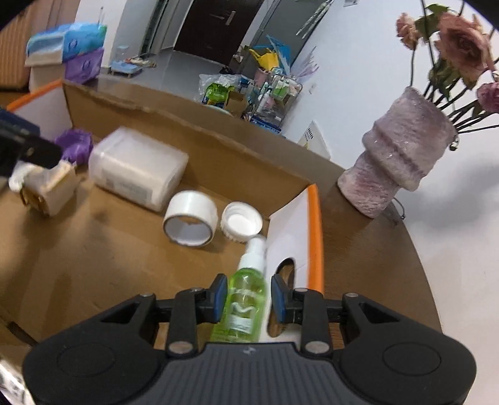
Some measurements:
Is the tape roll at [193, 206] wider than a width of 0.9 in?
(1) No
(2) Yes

2

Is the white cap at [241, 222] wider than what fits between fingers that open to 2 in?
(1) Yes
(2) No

2

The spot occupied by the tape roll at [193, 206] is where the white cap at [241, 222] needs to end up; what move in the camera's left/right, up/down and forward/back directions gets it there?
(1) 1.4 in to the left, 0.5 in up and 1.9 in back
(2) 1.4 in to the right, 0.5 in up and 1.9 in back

1

